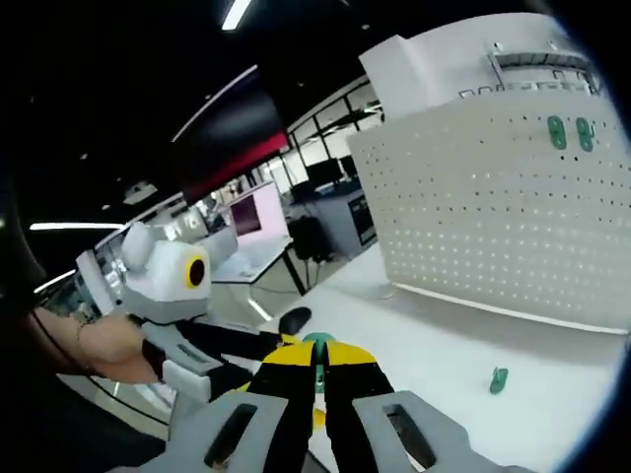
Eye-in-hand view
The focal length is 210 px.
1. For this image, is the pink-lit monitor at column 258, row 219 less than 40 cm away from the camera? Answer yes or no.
no
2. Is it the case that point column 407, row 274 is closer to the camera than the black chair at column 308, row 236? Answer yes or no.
yes
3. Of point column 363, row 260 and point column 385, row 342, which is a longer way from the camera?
Point column 363, row 260 is farther.
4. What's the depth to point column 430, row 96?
176.8 cm.
